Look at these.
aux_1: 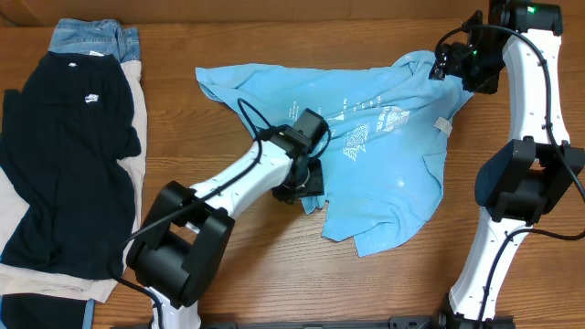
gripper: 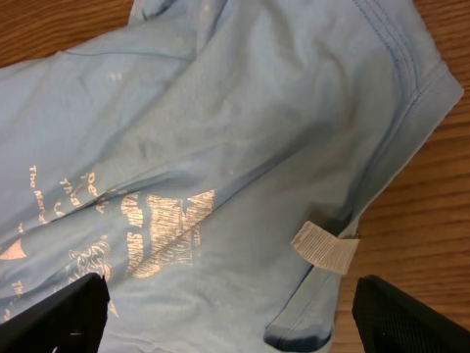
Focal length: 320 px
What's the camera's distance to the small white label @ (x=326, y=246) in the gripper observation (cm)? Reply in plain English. The distance between the lens and the small white label @ (x=326, y=246) in the gripper observation is 21.7 cm.
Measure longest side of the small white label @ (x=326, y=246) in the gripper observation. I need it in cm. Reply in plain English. Tip to tip, the small white label @ (x=326, y=246) in the gripper observation measures about 4.2 cm.
